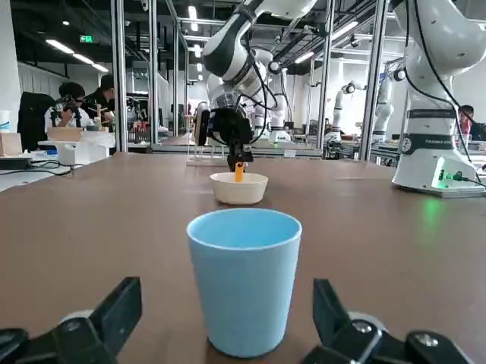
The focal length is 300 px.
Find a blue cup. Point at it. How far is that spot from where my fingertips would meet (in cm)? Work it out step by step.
Where the fingertips would meet: at (228, 281), depth ≈ 15.6 cm
Blue cup: at (231, 292), depth ≈ 17.7 cm
Ahead = object depth - fingertip depth = 17.7 - 15.6 = 2.1 cm
Right of the fingertips ≈ 0.1 cm
Down from the fingertips ≈ 1.3 cm
Straight-line distance = √(ahead² + right² + down²) = √(2.1² + 0.1² + 1.3²) = 2.5 cm
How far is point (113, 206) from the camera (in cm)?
52.7
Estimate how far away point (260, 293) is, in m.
0.180
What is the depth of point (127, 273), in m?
0.301
